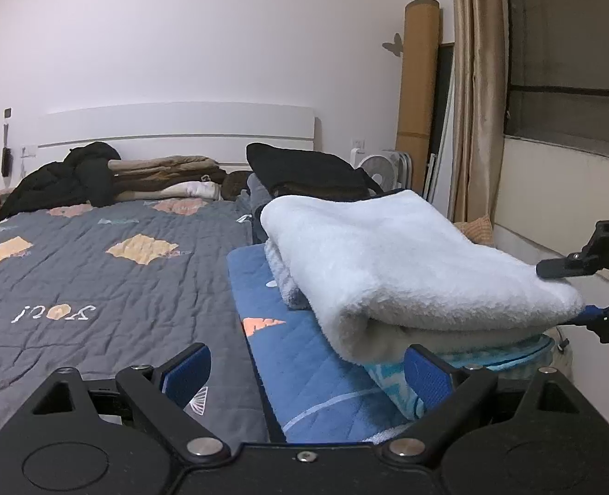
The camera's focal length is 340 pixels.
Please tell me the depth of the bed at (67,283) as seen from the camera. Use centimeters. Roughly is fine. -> It's 71 centimeters away.
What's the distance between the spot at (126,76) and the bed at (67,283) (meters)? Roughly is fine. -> Looks like 1.48 meters.
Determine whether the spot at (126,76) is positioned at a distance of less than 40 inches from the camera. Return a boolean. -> false
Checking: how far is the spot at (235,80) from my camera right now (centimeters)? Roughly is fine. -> It's 179 centimeters away.
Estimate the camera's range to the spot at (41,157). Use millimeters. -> Approximately 1603 millimeters.
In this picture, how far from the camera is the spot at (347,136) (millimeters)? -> The depth is 2028 millimeters.
